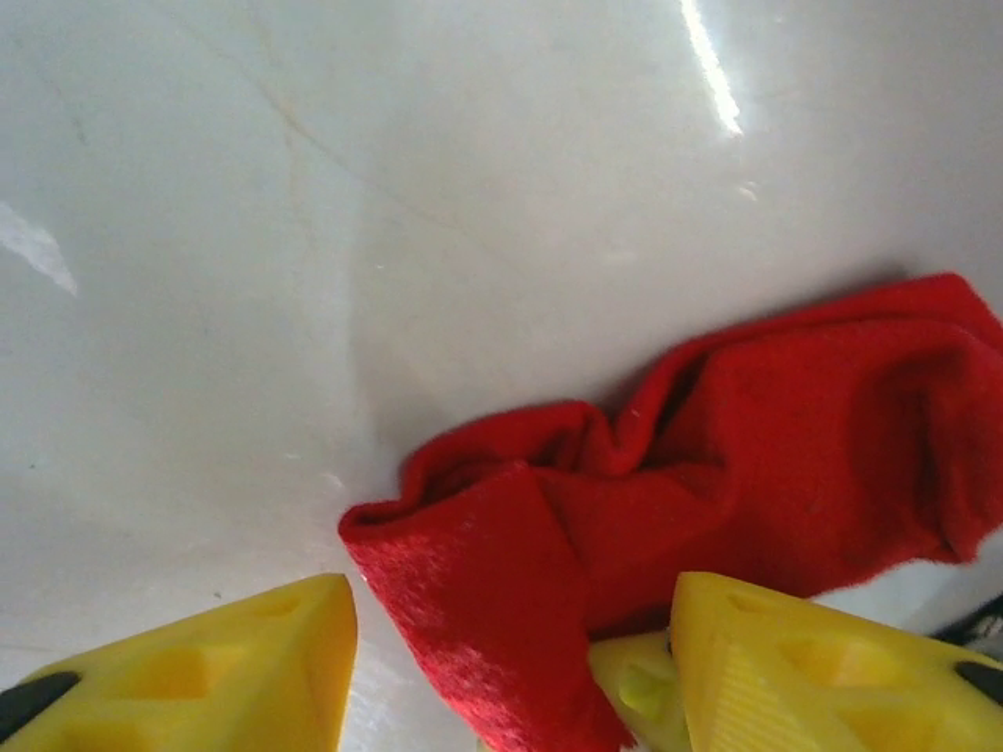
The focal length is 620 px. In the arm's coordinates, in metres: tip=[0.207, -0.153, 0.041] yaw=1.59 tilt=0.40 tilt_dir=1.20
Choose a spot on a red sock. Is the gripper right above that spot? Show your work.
Red sock: pixel (737, 455)
Spot straight below the gripper: (495, 567)
Gap right in the picture ≈ 0.047 m
Gap up in the picture ≈ 0.007 m
Picture right, in the arm's axes = (cos(yaw), sin(yaw)) = (cos(1.59), sin(1.59)) = (-0.019, 1.000)
Picture up, in the arm's axes = (-sin(yaw), cos(yaw)) = (-1.000, -0.019)
Move = gap right · picture right + gap up · picture up = 0.047 · (-0.019, 1.000) + 0.007 · (-1.000, -0.019) = (-0.008, 0.047) m
Target = tip + move = (0.207, -0.153) + (-0.008, 0.047) = (0.199, -0.106) m
Distance to move = √((-0.008)² + 0.047²) = 0.048 m
Lined up (within 0.02 m)? 0.048 ≥ 0.02, so no
